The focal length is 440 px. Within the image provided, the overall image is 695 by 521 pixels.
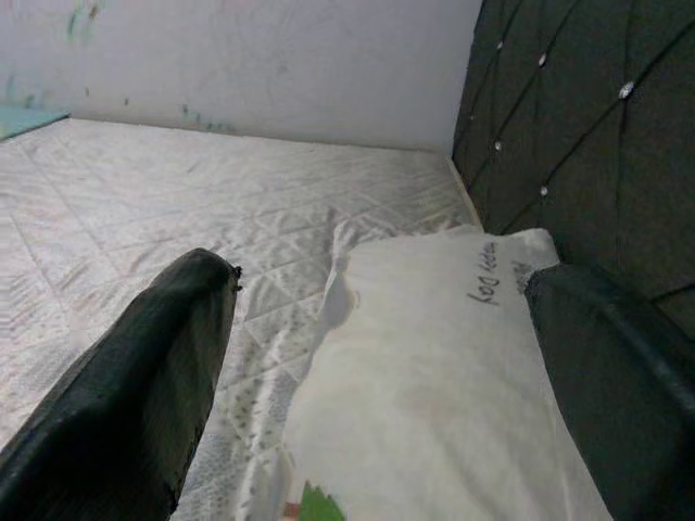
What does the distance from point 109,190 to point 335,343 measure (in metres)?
0.78

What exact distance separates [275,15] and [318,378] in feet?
3.73

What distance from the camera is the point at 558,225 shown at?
24.30 inches

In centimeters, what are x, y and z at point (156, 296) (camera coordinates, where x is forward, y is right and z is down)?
(7.3, -3.2, 0.7)

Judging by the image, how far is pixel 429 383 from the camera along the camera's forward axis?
1.166ft

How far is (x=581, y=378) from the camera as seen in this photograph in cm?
8.2

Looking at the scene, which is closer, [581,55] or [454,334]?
[454,334]

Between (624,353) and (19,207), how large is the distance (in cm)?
107.5

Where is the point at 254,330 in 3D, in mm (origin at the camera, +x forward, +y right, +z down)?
(627, -134, 107)

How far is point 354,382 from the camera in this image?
37.8 centimetres

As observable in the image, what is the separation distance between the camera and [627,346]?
2.72 inches

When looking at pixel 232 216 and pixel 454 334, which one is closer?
pixel 454 334

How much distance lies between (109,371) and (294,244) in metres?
0.78

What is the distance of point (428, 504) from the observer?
28.3 cm

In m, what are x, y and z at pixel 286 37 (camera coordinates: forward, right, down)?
(1.240, -0.176, -0.614)

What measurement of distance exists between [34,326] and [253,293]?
29.7 centimetres

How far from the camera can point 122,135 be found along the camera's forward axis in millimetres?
1281

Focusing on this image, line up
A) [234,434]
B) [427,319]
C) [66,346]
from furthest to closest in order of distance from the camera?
[66,346], [234,434], [427,319]

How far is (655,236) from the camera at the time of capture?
0.42 meters

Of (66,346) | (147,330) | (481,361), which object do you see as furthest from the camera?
(66,346)

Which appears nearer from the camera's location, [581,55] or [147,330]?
[147,330]

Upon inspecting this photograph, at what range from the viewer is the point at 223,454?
0.46 meters

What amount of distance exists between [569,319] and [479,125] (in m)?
1.05
